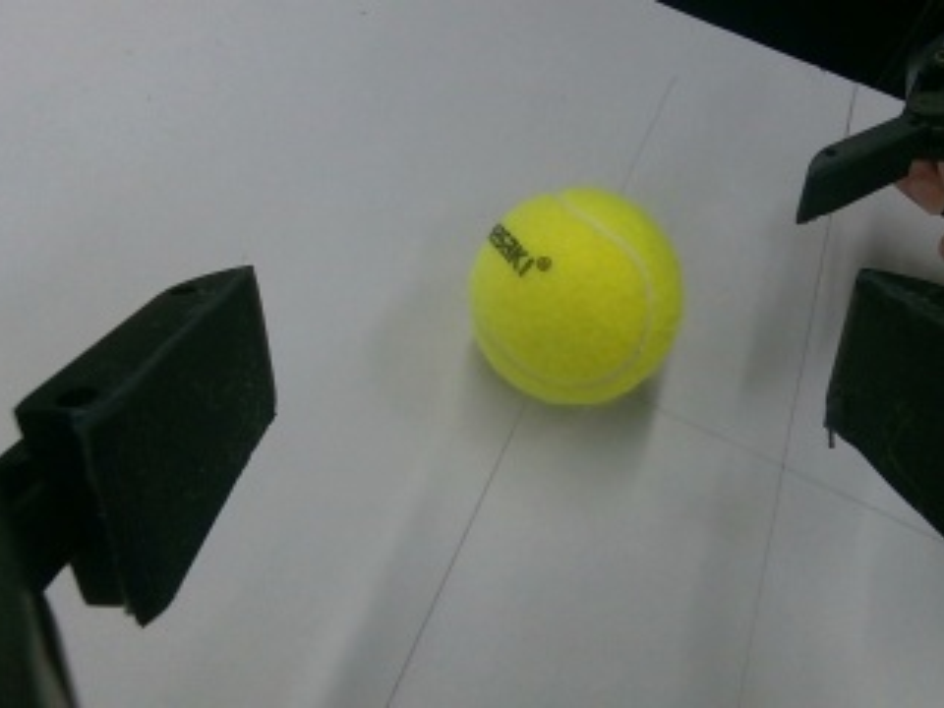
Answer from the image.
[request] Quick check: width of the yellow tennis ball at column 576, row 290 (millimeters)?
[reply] 62
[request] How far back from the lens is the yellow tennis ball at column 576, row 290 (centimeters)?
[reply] 17.1
